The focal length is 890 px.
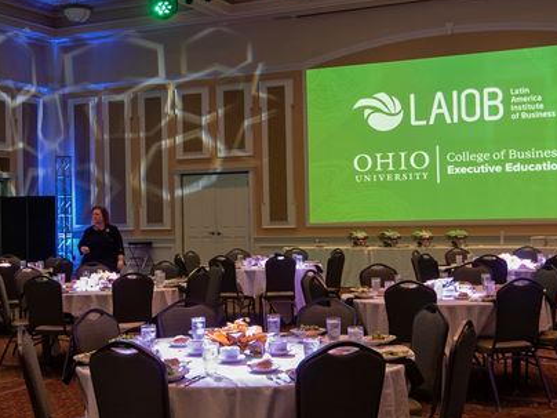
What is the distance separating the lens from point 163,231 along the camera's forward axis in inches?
617

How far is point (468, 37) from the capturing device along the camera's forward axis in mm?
13472

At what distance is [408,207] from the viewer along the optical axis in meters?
13.8

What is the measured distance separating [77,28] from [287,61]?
159 inches

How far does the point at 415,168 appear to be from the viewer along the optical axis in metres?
13.7

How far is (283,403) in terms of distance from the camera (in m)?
3.67

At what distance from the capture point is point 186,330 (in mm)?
5341

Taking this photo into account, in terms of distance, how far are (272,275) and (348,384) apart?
6.25 m

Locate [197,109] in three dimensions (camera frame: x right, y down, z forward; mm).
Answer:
(-1407, -1726, 15389)

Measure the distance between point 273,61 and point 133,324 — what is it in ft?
26.4

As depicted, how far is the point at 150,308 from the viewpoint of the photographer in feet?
26.1

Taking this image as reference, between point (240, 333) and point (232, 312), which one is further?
point (232, 312)

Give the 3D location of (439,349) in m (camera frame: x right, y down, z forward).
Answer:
(0.79, 0.69, 4.47)

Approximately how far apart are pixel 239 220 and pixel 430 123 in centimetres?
366

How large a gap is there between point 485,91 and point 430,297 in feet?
24.8

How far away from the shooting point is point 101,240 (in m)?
10.7

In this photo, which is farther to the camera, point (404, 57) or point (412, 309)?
point (404, 57)

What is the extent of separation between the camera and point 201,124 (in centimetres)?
1535

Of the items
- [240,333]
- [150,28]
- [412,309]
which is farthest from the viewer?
[150,28]

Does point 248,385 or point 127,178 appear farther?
point 127,178

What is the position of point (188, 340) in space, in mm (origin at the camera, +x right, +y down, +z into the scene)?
(-475, 682, 4684)

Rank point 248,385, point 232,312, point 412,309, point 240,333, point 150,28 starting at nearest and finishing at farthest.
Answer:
1. point 248,385
2. point 240,333
3. point 412,309
4. point 232,312
5. point 150,28

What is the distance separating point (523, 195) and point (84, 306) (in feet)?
24.4
